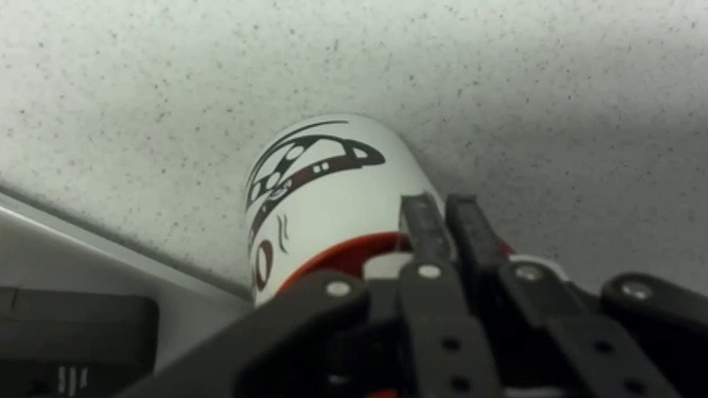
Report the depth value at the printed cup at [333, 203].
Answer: 20.3 cm, roughly.
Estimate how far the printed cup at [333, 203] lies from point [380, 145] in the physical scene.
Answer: They're about 5.5 cm apart.
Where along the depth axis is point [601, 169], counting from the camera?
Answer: Point [601, 169] sits about 32.5 cm away.
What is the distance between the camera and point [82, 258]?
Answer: The camera is 26.6 cm from point [82, 258].
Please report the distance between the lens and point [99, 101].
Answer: 25.5 cm or so.
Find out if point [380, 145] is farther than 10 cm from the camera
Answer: yes
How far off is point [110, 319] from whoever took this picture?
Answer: Its depth is about 26.3 cm.
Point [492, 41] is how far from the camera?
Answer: It's roughly 27.9 cm from the lens.
